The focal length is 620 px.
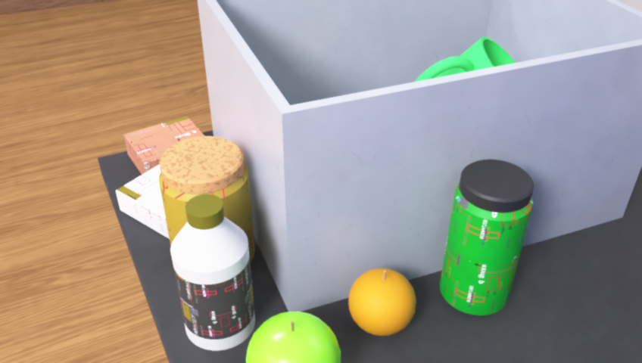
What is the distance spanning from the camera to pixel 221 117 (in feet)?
2.344

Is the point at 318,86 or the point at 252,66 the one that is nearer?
the point at 252,66

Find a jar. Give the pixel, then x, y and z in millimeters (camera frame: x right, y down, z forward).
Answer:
(485,235), at (139, 46, 527)

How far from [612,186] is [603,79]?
151 mm

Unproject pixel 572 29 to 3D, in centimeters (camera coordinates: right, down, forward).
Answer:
(28.5, -17.2, 70.5)

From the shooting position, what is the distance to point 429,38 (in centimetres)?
82.8

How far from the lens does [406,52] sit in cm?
82.7

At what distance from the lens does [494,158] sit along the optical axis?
57.4cm

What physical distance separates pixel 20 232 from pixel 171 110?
79.2 cm

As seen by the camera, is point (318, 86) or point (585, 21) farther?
point (318, 86)

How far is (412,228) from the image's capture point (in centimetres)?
58.6

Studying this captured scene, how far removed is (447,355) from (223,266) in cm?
21.6

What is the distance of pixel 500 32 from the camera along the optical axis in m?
0.831

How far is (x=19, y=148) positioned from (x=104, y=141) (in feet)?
0.976

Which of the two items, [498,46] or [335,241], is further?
[498,46]

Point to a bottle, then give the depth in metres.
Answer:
[213, 276], 0.503 metres

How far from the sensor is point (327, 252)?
0.563 metres

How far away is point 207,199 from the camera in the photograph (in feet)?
1.661

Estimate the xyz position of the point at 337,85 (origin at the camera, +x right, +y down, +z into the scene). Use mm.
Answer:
(21, -127, 816)
